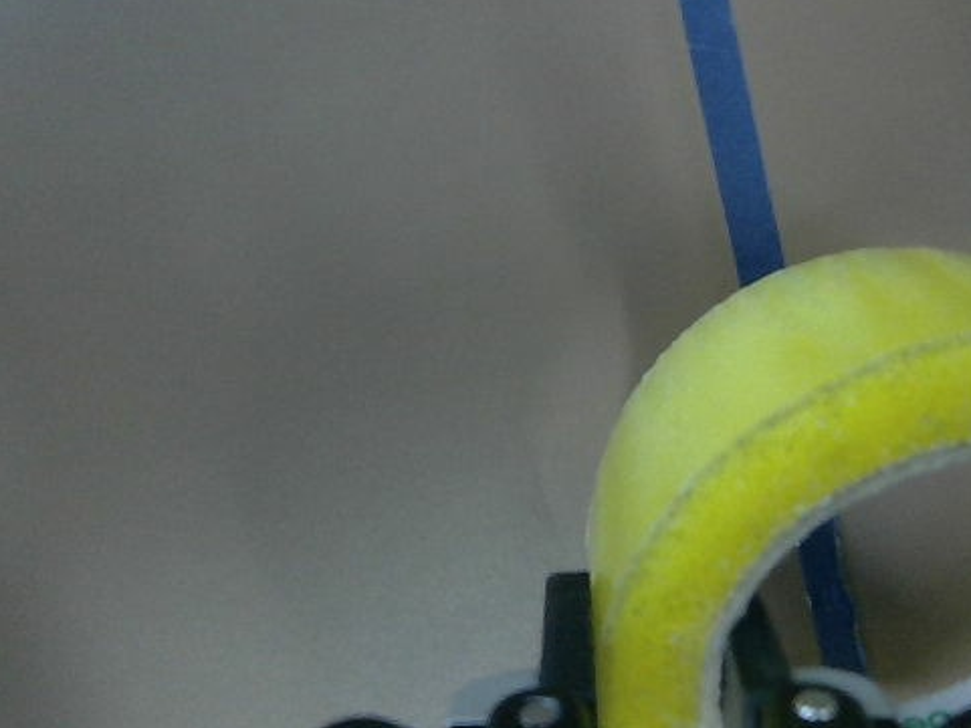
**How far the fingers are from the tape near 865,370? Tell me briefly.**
Right now, the tape near 865,370 is 0.067 meters from the gripper tips.

